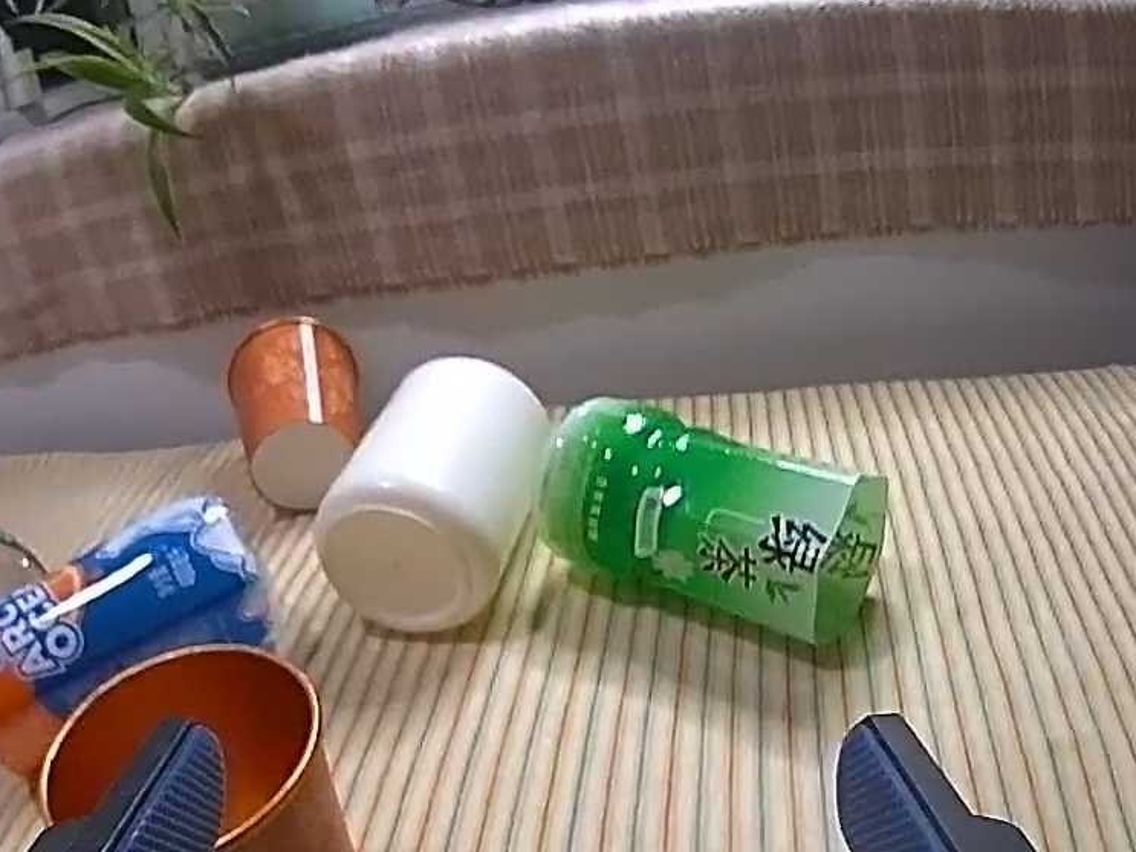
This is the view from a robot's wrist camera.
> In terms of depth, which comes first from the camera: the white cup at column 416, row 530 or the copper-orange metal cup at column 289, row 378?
The white cup.
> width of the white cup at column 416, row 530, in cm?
6.5 centimetres.
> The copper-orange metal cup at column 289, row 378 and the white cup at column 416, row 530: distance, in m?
0.153 metres.
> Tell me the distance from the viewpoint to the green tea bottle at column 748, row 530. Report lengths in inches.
11.6 inches.
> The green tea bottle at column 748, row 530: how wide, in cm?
5.6 centimetres.
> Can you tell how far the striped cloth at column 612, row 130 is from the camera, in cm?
45.1 centimetres.
